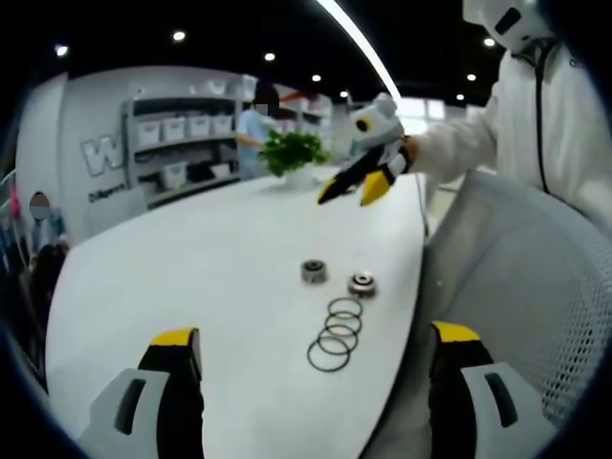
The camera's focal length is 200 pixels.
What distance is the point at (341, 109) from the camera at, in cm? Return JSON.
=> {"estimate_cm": 426.7}
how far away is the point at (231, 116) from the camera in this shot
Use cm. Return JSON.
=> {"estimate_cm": 212.2}
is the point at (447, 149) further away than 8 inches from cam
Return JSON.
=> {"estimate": true}
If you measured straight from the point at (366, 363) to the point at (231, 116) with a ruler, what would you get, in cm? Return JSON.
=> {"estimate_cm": 274.5}
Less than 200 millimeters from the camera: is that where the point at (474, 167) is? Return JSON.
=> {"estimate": false}
